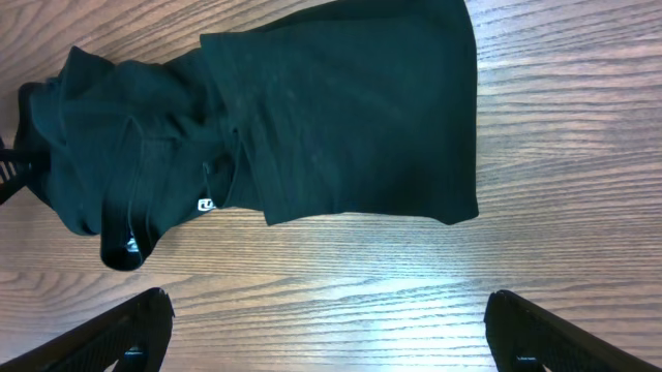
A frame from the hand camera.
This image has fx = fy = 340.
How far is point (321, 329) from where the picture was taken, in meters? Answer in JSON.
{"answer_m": 0.310}
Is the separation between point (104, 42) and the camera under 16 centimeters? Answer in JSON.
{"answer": false}
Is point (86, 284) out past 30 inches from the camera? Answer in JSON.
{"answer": false}
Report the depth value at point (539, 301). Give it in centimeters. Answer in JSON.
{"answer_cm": 25.3}
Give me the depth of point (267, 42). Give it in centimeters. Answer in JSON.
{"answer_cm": 23.0}
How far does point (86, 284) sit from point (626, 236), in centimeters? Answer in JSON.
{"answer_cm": 51.6}
